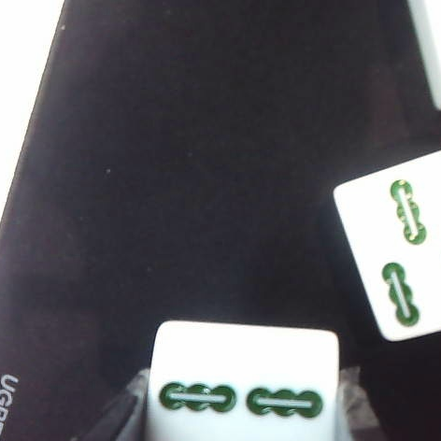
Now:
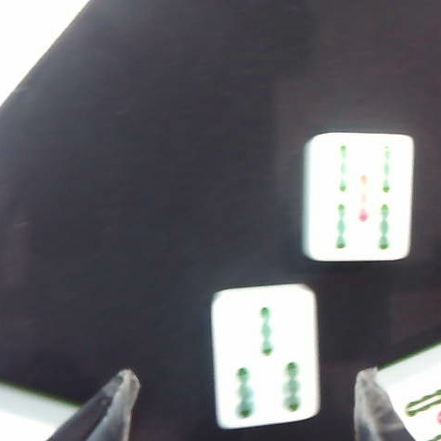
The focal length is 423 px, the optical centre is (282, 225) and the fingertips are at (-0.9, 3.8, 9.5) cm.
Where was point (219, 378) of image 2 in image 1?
[365, 282]
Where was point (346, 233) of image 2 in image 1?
out of view
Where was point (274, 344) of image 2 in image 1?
[425, 227]
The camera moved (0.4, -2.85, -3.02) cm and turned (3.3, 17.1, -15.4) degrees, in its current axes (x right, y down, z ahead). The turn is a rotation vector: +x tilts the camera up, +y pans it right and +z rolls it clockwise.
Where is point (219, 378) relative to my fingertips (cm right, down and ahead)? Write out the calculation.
Match in image 1: (365, 282)
Lens distortion: small
Without the rotation = (365, 282) rotated by (-3.3, -17.1, 15.4) degrees = (218, 309)
Disparity in y = 309 - 378 = -69 px
Pixels from centre = 309 - 225 = 84 px
Depth = (focal length * move down - pixels from centre * move ahead) / disparity = (423 * (-2.85) - 84 * (-3.02)) / (-69) = (-1205.55 - (-253.68)) / (-69) = -951.87 / (-69) = 13.8 cm
Right of the camera = (x - centre x) * depth / focal length = (219 - 282) * 13.8 / 423 = -2.1 cm
Down from the camera = (y - centre y) * depth / focal length = (378 - 225) * 13.8 / 423 = 5.0 cm
Offset = (right, down, depth) - fingertips = (-2.1, 5.0, 13.8) - (-0.9, 3.8, 9.5) = (-1.2, 1.2, 4.3) cm
Is that point where the fingertips would close? no
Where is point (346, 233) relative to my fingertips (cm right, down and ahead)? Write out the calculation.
Match in image 1: out of view, so can't triangulate
Estimated depth ~ 14.7 cm
Right of the camera = (x - centre x) * depth / focal length = (346 - 282) * 14.7 / 423 = 2.2 cm
Down from the camera = (y - centre y) * depth / focal length = (233 - 225) * 14.7 / 423 = 0.3 cm
Offset = (right, down, depth) - fingertips = (2.2, 0.3, 14.7) - (-0.9, 3.8, 9.5) = (3.1, -3.5, 5.2) cm
Is that point where the fingertips would close? no
